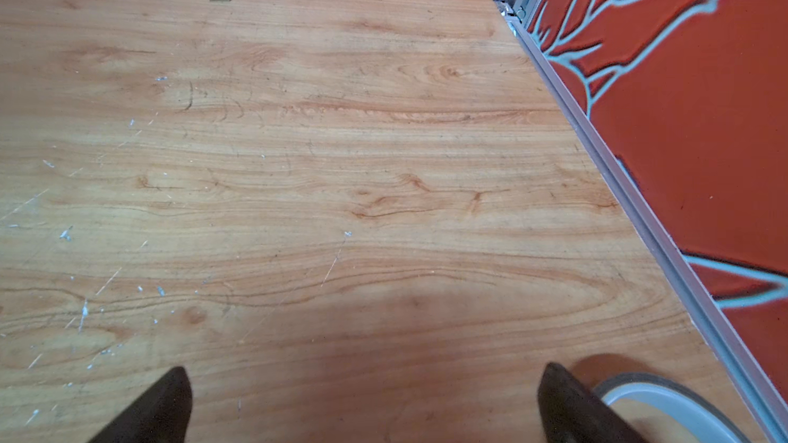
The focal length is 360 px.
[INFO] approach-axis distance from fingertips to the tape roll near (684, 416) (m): 0.036
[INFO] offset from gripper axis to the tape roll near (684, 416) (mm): 139 right, 69 down
